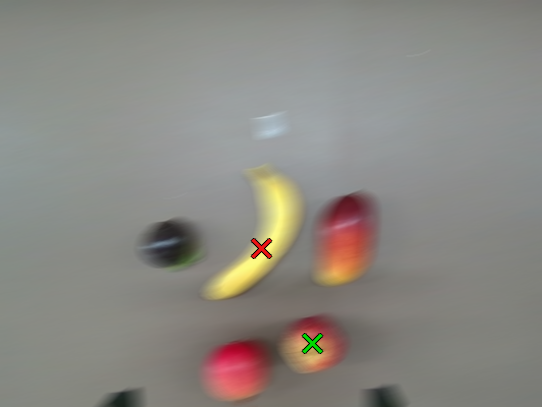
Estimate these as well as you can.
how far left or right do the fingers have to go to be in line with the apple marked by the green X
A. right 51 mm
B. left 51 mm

A

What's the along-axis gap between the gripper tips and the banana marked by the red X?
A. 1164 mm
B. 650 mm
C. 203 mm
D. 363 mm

D

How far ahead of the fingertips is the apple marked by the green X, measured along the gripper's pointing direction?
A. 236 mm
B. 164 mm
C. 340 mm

C

